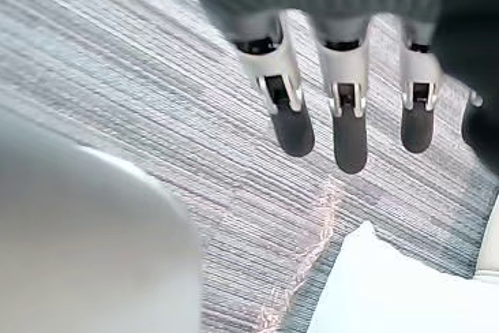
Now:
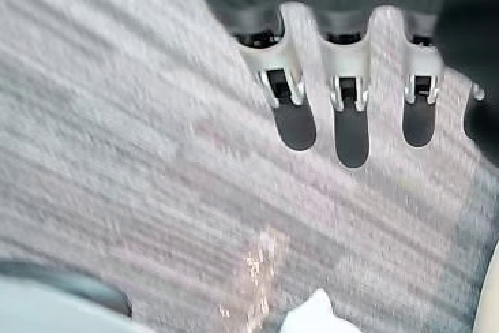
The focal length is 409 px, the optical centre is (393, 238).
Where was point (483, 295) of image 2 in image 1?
[487, 225]
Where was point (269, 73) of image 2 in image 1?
on the gripper
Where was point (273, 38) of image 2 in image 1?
on the gripper
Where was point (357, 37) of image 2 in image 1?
on the gripper
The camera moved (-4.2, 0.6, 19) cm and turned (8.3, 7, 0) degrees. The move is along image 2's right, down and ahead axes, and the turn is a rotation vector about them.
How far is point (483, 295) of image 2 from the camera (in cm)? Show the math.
In image 1: (487, 225)
Lens distortion: small
Without the rotation = (487, 225) rotated by (-8.3, -7, 0) degrees = (436, 284)
Parallax in x = 436 - 483 = -47 px
Pixels from centre = 436 - 393 = 43 px
Depth = (focal length * move right - pixels from centre * move ahead) / parallax = (409 * (-4.2) - 43 * 19) / (-47) = (-1717.8 - 817) / (-47) = -2534.8 / (-47) = 53.9 cm
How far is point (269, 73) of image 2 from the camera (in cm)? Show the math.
In image 1: it moves with the camera, so can't triangulate
Estimated depth ~ 15.0 cm
